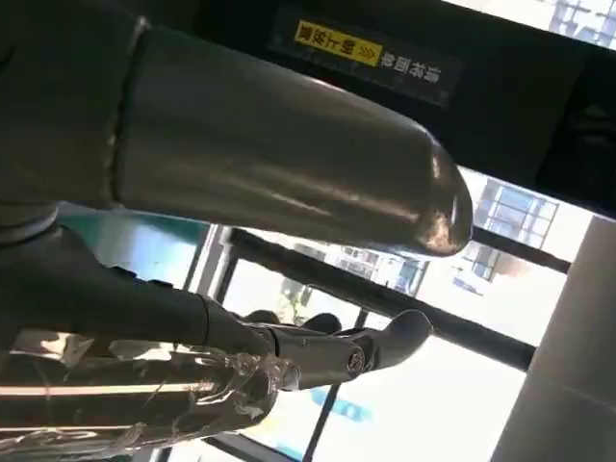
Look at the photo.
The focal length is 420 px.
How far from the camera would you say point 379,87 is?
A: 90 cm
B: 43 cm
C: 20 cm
B
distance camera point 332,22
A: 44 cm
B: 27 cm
A
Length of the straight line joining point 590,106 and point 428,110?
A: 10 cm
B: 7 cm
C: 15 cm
C
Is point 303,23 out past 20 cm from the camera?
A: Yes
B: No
A
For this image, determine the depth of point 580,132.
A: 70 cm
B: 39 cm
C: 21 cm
B
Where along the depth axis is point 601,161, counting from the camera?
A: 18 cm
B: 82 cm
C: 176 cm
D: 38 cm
D
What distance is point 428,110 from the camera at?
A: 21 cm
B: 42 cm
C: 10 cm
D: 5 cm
B
